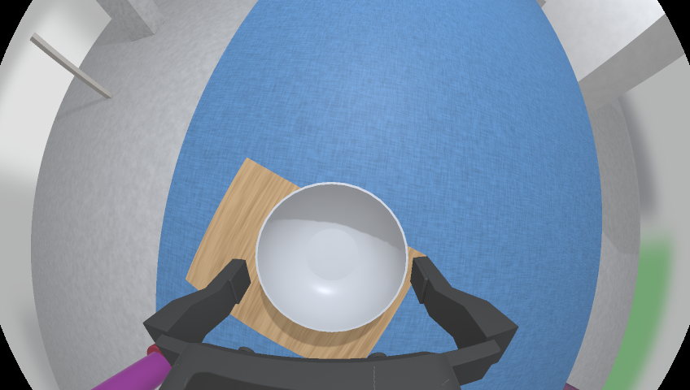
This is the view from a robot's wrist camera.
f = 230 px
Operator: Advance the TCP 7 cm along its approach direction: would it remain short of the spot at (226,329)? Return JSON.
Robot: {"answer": true}
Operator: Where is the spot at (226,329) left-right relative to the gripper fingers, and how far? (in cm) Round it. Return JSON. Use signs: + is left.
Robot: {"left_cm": 20}
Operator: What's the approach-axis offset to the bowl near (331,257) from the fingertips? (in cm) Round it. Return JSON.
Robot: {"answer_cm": 20}
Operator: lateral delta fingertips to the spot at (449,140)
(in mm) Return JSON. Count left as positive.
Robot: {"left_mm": -206}
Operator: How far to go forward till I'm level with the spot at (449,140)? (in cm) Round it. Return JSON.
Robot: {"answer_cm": 30}
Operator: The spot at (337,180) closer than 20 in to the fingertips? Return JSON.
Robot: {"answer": true}
